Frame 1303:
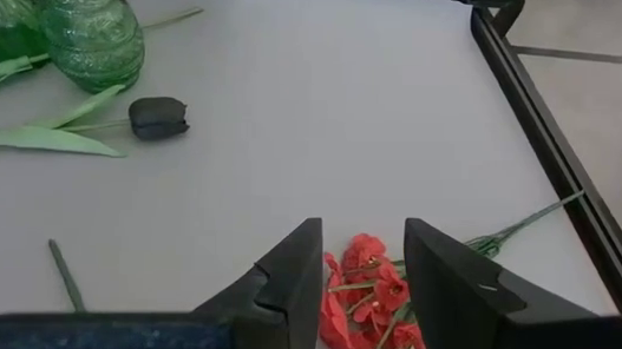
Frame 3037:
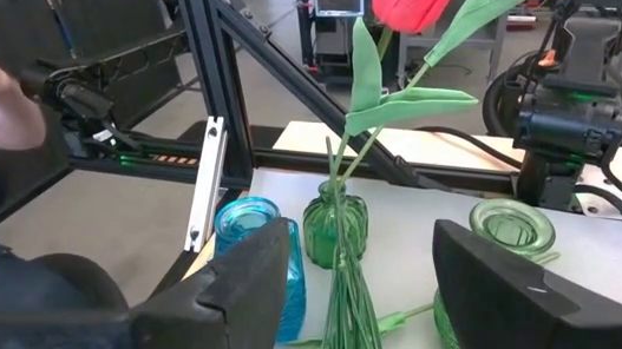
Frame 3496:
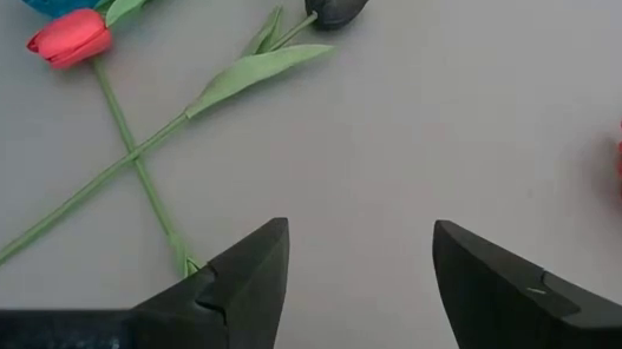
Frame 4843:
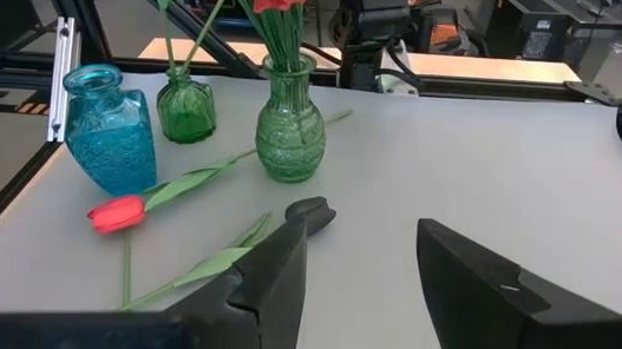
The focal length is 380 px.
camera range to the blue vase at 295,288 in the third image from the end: 27.0 cm
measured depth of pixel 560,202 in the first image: 36.1 cm
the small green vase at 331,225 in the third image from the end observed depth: 36.2 cm
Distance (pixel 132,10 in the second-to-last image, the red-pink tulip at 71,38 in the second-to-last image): 4.7 cm
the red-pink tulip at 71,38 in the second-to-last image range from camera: 23.8 cm
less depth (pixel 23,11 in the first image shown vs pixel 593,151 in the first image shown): pixel 23,11 in the first image shown
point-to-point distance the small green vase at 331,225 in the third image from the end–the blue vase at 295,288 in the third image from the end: 10.2 cm
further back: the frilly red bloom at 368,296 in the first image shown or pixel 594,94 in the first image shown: pixel 594,94 in the first image shown
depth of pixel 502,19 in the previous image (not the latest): 27.4 cm
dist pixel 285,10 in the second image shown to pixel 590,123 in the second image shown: 378.3 cm
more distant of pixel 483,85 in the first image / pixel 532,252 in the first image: pixel 483,85 in the first image
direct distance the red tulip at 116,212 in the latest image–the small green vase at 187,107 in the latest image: 15.1 cm
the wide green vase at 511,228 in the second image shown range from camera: 23.7 cm
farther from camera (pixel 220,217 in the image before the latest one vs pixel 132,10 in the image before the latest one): pixel 132,10 in the image before the latest one
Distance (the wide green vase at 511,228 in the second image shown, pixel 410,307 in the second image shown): 13.7 cm
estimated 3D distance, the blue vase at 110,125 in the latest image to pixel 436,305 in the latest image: 33.1 cm
